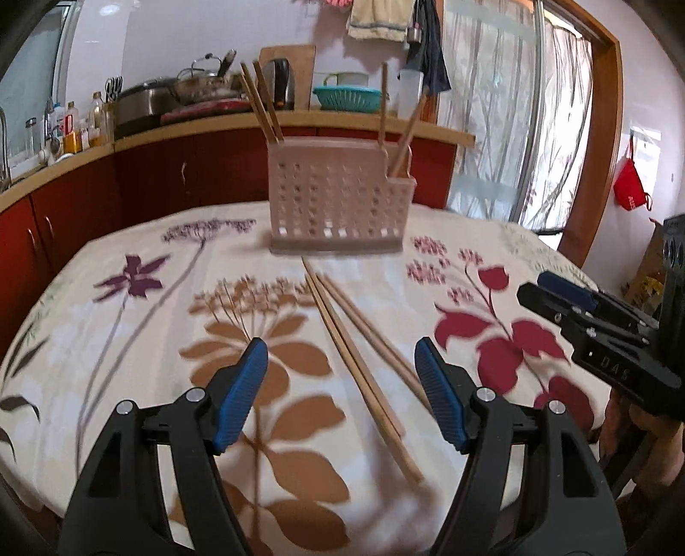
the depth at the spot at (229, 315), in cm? 23.8
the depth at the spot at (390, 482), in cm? 12.5
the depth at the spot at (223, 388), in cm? 8.0
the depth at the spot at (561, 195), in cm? 133.1
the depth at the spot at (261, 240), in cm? 36.9
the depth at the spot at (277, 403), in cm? 16.8
